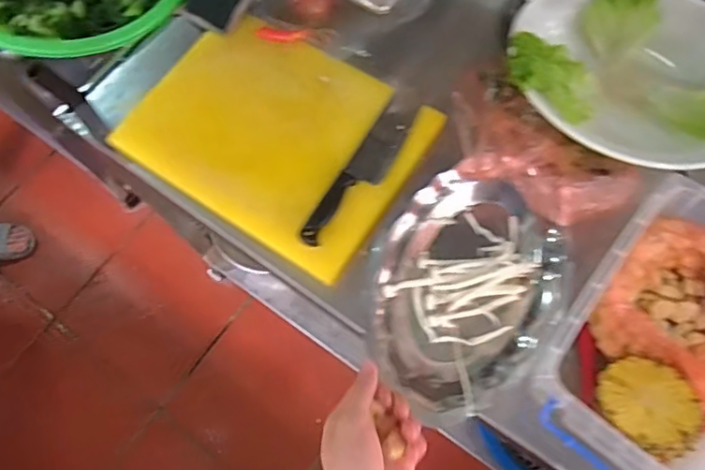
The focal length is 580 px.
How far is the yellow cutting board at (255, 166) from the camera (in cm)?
83.9
